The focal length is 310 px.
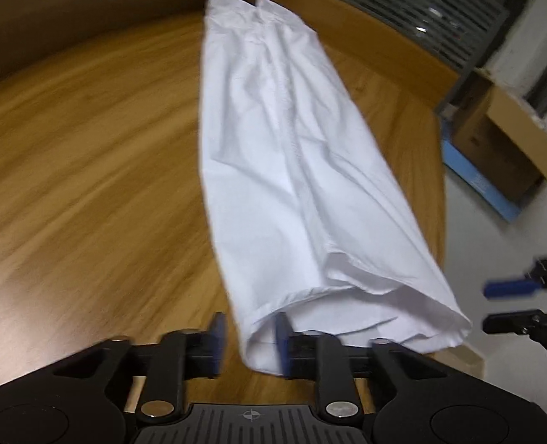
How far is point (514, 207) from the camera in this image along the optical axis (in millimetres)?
663

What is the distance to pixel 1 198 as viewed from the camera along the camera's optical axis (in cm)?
18.3

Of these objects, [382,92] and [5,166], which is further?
[382,92]

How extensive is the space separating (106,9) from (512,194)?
0.94 metres

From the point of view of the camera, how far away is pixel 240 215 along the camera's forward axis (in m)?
0.25

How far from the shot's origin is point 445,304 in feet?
0.76

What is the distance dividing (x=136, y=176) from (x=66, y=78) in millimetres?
198

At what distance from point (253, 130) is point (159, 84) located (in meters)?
0.13

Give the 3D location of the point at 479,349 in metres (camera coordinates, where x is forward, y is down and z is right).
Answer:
(1.052, 0.517, 0.883)

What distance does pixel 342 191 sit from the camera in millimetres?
302

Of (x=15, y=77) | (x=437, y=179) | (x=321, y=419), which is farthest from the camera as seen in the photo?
(x=437, y=179)

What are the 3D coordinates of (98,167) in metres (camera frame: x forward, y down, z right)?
(0.235, -0.048, -0.146)

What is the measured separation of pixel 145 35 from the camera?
411 millimetres

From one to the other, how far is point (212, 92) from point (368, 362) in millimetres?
324

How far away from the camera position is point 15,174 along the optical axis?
0.20 meters

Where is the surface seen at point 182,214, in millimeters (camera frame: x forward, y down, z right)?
(237, -6, -69)

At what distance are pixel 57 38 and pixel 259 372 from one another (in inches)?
18.02

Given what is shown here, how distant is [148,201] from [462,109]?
82.1cm

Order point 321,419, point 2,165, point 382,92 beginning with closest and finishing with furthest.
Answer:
point 321,419 → point 2,165 → point 382,92

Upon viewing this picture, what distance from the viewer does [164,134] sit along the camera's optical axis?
284 mm

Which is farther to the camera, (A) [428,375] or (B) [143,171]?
(B) [143,171]

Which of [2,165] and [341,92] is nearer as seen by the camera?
[2,165]

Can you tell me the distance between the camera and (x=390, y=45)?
56.9cm
